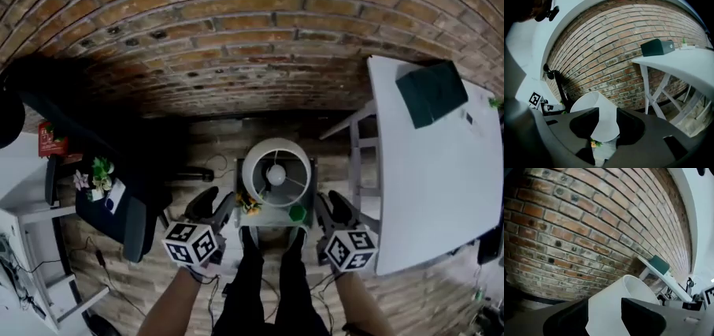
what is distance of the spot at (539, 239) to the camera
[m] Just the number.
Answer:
0.302
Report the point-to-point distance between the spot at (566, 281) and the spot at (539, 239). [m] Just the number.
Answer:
0.328
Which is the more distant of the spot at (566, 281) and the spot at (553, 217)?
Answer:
spot at (566, 281)
